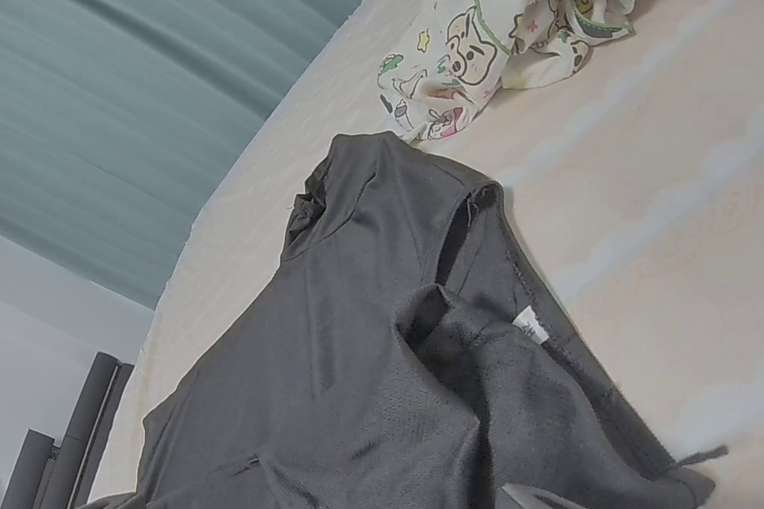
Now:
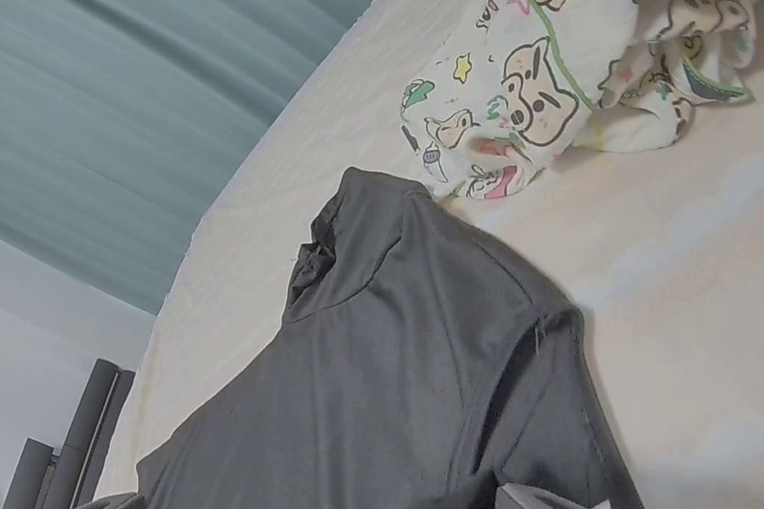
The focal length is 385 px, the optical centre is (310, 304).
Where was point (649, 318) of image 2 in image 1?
[551, 183]
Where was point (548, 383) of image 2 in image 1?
[482, 241]
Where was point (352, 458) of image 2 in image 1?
[339, 338]
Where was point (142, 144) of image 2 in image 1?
[143, 140]
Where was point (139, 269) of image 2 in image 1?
[137, 263]
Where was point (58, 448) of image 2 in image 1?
[59, 440]
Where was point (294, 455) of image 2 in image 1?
[291, 356]
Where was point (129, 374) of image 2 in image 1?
[128, 367]
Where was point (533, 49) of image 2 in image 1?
[465, 16]
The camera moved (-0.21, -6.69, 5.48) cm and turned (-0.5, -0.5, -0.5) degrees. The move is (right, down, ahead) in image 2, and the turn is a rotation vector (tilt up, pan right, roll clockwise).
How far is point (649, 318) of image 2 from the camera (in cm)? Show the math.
Match in image 1: (551, 183)
Lens distortion: too large to triangulate
Depth by eye ≈ 11.5 cm
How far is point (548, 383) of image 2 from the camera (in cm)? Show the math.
Match in image 1: (482, 241)
Lens distortion: too large to triangulate
Depth by eye ≈ 13.9 cm
